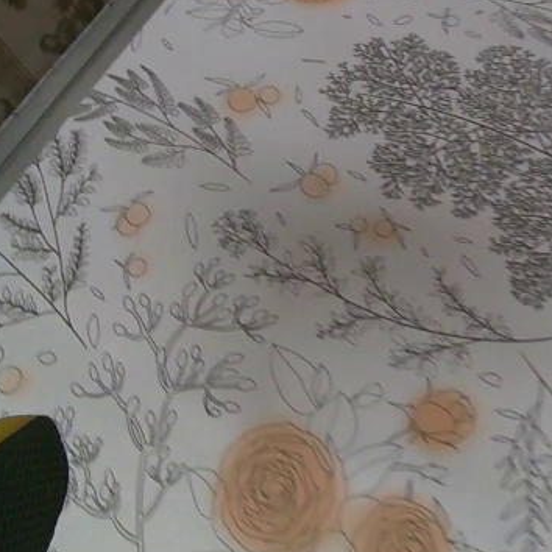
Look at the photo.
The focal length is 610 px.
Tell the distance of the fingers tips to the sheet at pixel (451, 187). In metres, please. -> 0.145 meters
